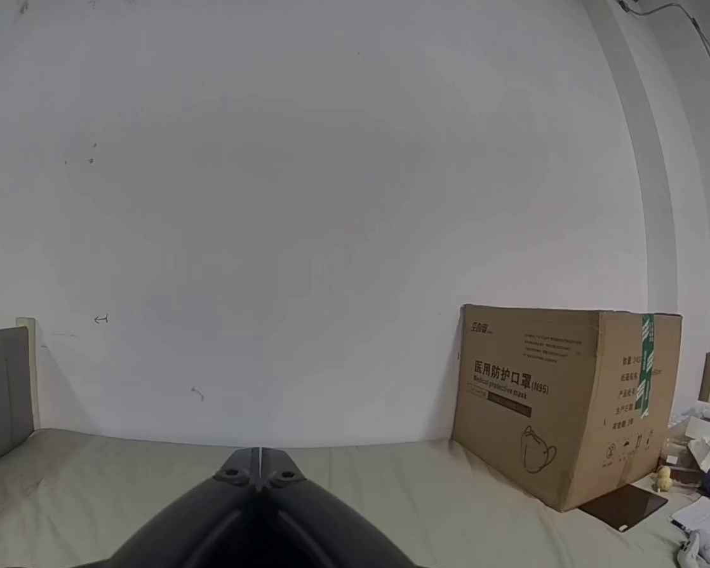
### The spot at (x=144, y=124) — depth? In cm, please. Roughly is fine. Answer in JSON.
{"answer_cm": 101}

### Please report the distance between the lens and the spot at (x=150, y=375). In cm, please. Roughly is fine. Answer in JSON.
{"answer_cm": 100}

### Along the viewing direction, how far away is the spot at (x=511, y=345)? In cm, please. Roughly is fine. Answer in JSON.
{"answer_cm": 105}

